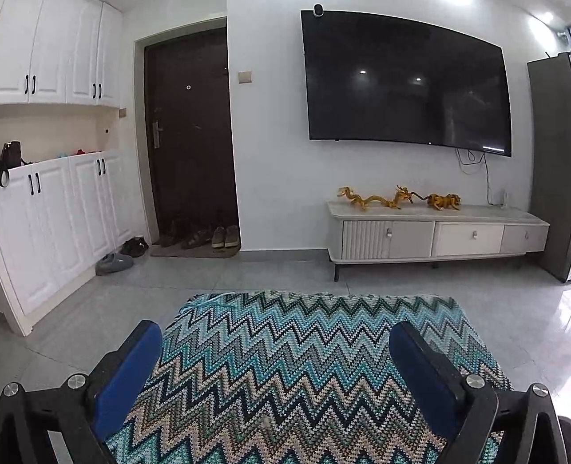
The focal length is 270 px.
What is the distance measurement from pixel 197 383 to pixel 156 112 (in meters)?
2.525

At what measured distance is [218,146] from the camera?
7.408 ft

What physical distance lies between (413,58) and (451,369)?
189.6 cm

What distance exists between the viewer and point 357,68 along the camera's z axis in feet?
4.602

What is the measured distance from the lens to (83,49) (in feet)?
4.224

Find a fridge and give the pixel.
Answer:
[569,167]

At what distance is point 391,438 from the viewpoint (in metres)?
0.244

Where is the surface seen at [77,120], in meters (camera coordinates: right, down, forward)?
(-1.718, -0.967, 1.648)

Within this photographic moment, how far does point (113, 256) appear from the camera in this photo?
182.7 cm

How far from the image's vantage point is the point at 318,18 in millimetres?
1304

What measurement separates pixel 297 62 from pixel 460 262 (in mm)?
1739

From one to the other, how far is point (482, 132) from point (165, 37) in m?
2.710

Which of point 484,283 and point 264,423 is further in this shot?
point 484,283

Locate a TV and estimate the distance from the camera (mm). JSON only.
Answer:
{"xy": [409, 83], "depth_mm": 1411}

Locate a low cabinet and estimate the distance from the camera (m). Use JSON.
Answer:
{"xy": [436, 234], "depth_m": 1.467}

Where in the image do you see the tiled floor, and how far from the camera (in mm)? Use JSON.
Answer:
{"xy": [236, 274], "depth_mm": 1728}

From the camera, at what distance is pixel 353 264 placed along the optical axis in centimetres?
170.5

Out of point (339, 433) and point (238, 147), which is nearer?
point (339, 433)

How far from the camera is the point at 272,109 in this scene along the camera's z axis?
1.575 meters

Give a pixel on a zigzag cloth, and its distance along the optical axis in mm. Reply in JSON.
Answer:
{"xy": [280, 380], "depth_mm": 356}

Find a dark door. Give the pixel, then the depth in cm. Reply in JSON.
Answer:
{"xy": [189, 136], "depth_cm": 224.6}

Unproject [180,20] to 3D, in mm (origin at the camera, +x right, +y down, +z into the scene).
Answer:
(-866, -1836, 1690)

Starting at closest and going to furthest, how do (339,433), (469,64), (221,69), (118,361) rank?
(118,361) → (339,433) → (469,64) → (221,69)
